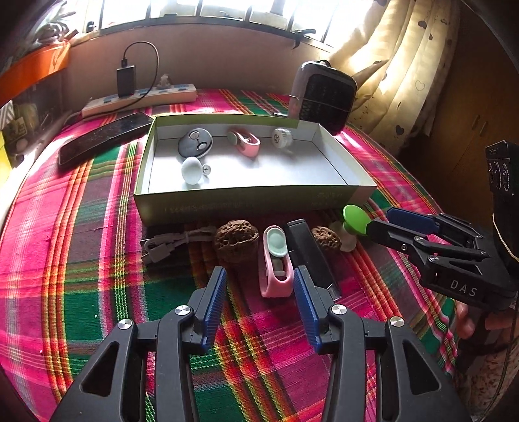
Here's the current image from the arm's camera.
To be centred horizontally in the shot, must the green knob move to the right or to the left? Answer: Left
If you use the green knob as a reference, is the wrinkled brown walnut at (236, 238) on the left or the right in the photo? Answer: Left
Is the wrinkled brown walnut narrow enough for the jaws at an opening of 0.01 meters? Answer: No
